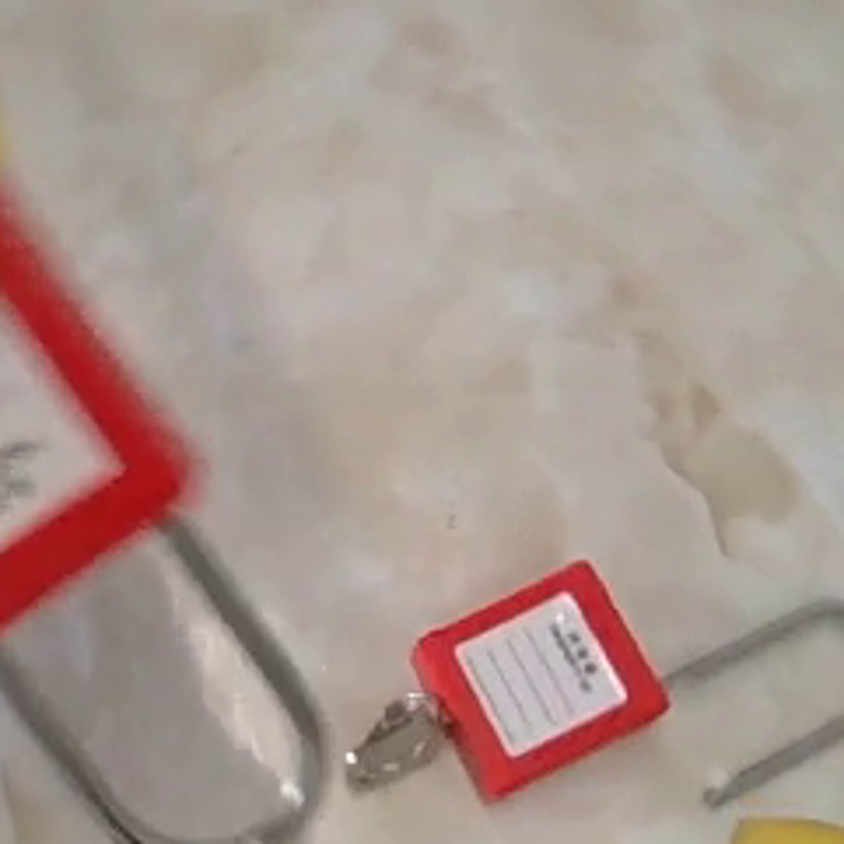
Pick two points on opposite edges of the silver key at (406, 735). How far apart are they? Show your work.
Actual span ≈ 2.5 cm
Edges: (344, 767), (441, 718)
Span in the image = √((441 − 344)² + (767 − 718)²) = 109 px
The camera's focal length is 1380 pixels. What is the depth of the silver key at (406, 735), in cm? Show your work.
Distance = focal length × actual span / span in the image = 1380 × 2.5 / 109 = 31.7 cm
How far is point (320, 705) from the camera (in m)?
0.326
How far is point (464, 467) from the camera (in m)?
0.348
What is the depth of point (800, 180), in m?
0.376
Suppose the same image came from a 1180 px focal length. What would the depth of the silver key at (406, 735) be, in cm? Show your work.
Distance = focal length × actual span / span in the image = 1180 × 2.5 / 109 = 27.1 cm
